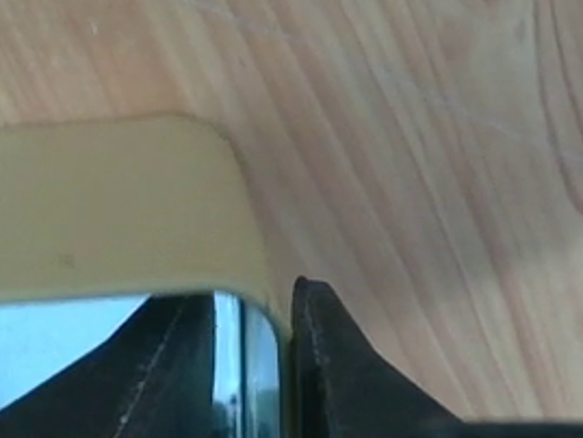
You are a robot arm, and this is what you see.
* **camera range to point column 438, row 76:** 157 millimetres
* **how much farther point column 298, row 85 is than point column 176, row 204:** 23 millimetres
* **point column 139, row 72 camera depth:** 147 millimetres
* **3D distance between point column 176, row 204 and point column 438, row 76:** 54 millimetres
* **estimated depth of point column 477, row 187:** 169 millimetres
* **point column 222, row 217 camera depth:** 128 millimetres
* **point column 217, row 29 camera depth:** 146 millimetres
